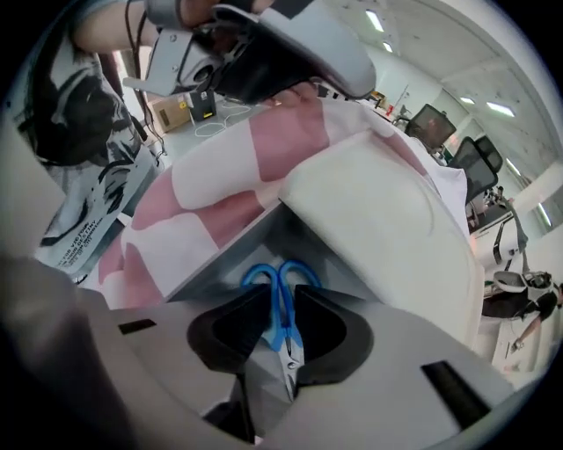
the surface at (237, 107) distance from lens - 1.75 metres.
the surface at (170, 133) depth value - 1.38 metres.
sensor-to-surface at (213, 113) distance - 1.57 metres.
the surface at (206, 132) camera depth - 1.36 metres.
